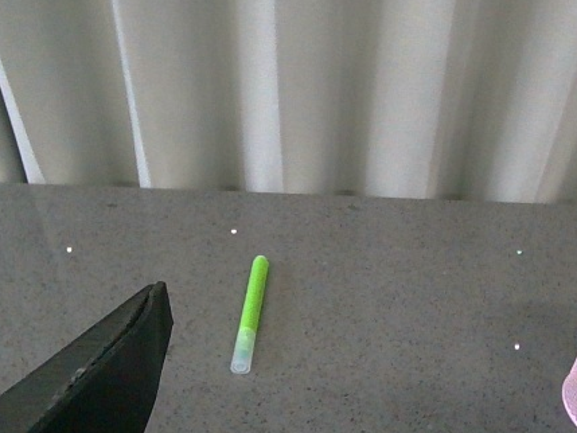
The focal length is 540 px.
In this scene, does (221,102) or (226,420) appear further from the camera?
(221,102)

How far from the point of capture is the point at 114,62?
0.600 m

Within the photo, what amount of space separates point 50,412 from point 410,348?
0.419 m

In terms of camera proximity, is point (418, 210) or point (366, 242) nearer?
point (366, 242)

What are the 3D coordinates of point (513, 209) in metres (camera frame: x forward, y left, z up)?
(0.629, -0.272, 0.009)

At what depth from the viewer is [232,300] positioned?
0.506 metres

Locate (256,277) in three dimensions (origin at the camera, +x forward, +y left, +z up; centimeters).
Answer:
(51.7, 3.0, -5.8)

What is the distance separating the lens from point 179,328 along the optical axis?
48.0cm

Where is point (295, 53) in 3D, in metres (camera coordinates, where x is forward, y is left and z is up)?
(0.554, -0.007, 0.170)

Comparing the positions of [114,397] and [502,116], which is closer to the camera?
[114,397]

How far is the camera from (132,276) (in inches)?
21.22

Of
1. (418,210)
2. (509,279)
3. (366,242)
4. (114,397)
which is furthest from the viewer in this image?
(418,210)

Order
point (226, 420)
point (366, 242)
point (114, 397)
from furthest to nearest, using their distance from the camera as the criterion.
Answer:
1. point (366, 242)
2. point (226, 420)
3. point (114, 397)

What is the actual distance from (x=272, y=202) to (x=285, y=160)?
53mm

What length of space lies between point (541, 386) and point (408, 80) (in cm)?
32.7

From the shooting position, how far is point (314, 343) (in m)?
0.463

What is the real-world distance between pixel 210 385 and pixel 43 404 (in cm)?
37.6

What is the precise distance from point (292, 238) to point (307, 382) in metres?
0.188

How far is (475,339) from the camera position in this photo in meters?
0.463

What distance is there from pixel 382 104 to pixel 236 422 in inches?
14.49

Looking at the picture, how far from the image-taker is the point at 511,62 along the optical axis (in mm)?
573

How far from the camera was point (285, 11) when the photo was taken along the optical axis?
0.524 metres

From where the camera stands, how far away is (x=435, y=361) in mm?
445
